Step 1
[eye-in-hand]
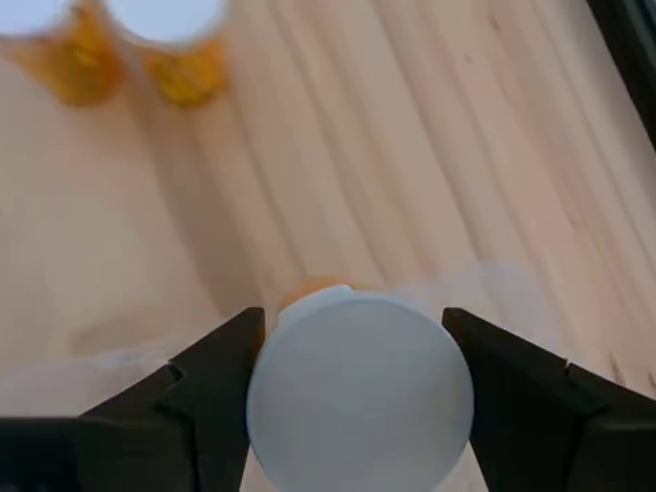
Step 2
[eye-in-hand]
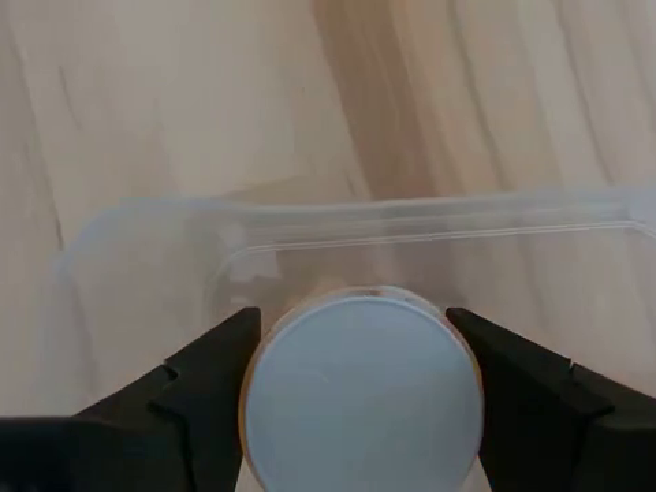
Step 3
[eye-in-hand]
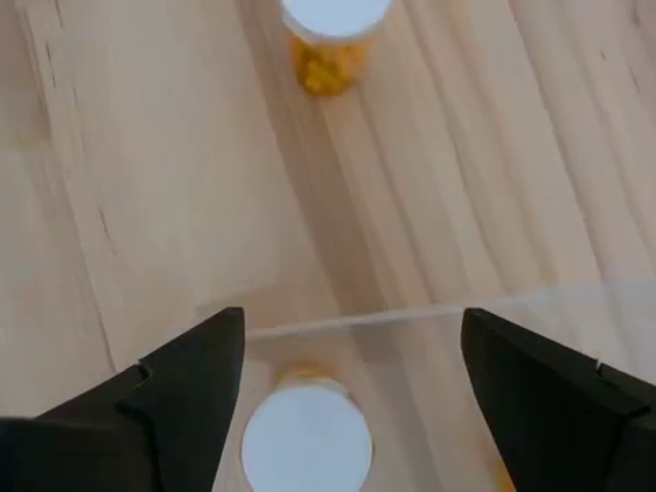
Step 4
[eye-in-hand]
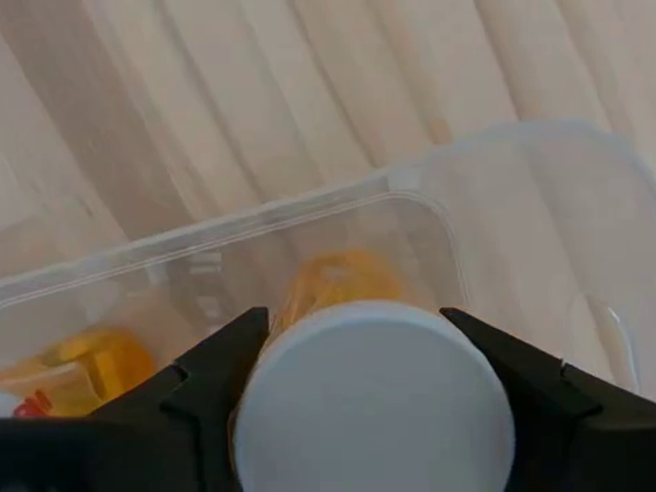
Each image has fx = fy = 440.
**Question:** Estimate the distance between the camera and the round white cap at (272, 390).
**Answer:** 6.9 centimetres.

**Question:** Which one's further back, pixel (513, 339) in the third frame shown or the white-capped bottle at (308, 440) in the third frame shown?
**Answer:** The white-capped bottle at (308, 440) in the third frame shown.

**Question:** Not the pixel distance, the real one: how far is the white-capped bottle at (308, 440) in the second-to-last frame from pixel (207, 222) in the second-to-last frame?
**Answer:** 12.4 centimetres.

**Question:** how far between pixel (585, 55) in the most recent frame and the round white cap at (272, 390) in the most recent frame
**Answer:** 16.4 centimetres.

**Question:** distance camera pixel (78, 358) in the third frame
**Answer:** 21.8 centimetres.

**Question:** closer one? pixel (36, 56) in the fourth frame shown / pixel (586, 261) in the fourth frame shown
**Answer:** Pixel (36, 56) in the fourth frame shown.

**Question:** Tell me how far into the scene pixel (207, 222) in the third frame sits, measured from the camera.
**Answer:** 22.9 centimetres.

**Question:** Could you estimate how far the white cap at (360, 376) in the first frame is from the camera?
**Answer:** 8.1 centimetres.

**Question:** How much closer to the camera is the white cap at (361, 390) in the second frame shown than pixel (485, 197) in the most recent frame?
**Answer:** 8.4 centimetres.

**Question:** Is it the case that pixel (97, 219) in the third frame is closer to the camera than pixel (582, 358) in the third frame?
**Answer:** No.

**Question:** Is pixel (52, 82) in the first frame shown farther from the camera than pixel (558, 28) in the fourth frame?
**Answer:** Yes.

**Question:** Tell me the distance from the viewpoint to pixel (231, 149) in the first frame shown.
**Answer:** 23.4 centimetres.

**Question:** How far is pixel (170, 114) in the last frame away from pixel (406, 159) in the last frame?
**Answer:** 8.4 centimetres.

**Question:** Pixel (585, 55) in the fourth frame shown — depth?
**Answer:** 16.0 centimetres.

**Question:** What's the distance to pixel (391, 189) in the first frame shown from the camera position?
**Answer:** 24.7 centimetres.

